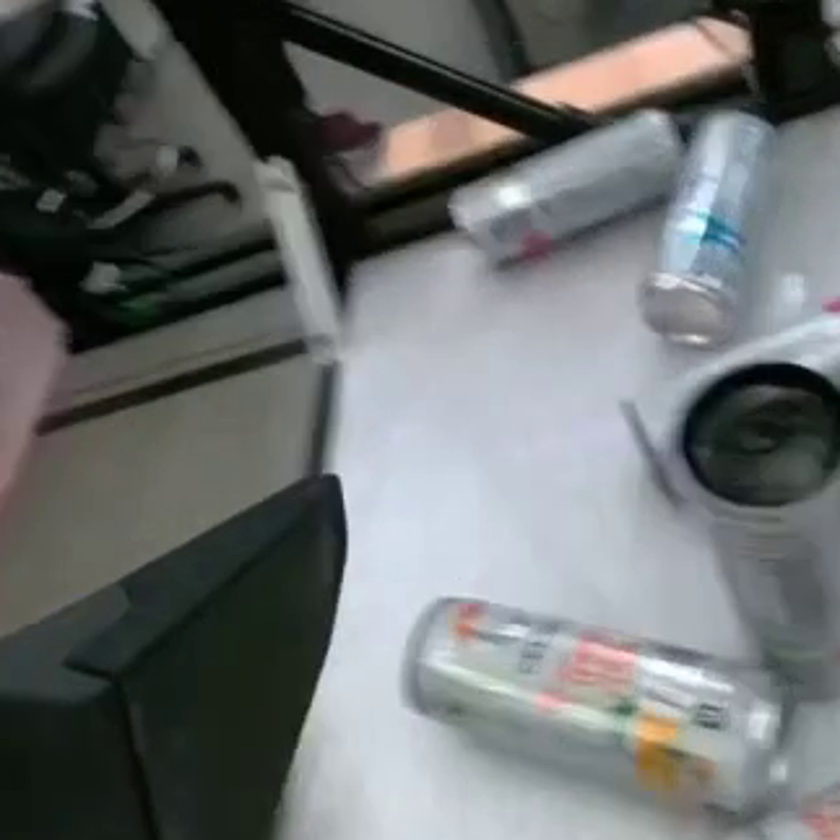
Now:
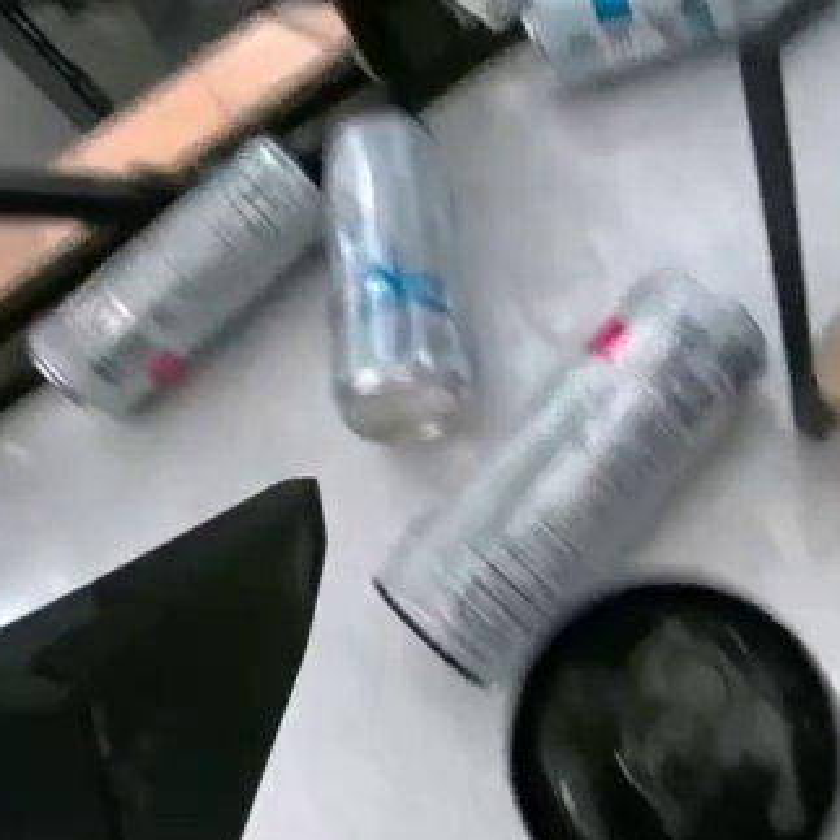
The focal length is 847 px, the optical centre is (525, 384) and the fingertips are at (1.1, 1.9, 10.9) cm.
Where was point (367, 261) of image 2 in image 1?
[696, 207]
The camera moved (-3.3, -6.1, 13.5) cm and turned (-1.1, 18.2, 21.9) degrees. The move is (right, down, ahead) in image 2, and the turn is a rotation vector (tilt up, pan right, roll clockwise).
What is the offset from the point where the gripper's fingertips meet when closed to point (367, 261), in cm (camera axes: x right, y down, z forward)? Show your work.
Match in image 1: (696, 207)
Lens distortion: small
Without the rotation = (696, 207) rotated by (1.1, -18.2, -21.9) degrees = (349, 190)
Parallax in y = 190 − 261 = -71 px
Pixels from centre = 190 − 384 = -194 px
Depth = (focal length × move down − pixels from centre × move ahead) ÷ parallax = (847 × (-6.1) − (-194) × 13.5) ÷ (-71) = (-5166.7 − (-2619)) ÷ (-71) = -2547.7 ÷ (-71) = 35.9 cm
Right of the camera = (x − centre x) × depth ÷ focal length = (367 − 525) × 35.9 ÷ 847 = -6.7 cm
Down from the camera = (y − centre y) × depth ÷ focal length = (261 − 384) × 35.9 ÷ 847 = -5.2 cm
Offset = (right, down, depth) − fingertips = (-6.7, -5.2, 35.9) − (1.1, 1.9, 10.9) = (-7.8, -7.1, 25.0) cm
Is that point where the fingertips would close? no
